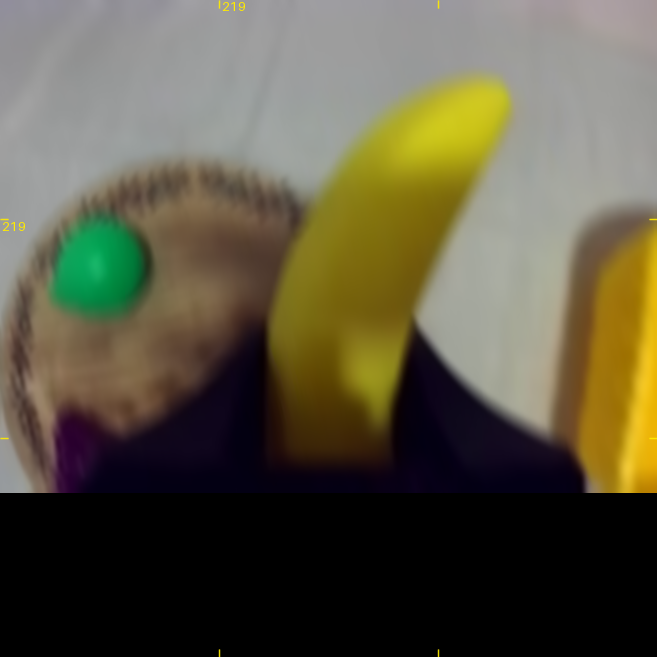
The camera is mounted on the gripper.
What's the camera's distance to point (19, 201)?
about 37.1 centimeters
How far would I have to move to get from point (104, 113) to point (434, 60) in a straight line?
about 27.8 centimeters
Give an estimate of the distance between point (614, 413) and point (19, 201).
about 46.8 centimeters
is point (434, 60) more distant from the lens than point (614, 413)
yes
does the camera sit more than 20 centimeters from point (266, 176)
yes
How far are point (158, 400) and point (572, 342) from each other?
about 31.0 centimeters
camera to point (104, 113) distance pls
about 38.5 centimeters
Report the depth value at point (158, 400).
about 34.1 centimeters
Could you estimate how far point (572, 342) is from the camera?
about 35.1 centimeters
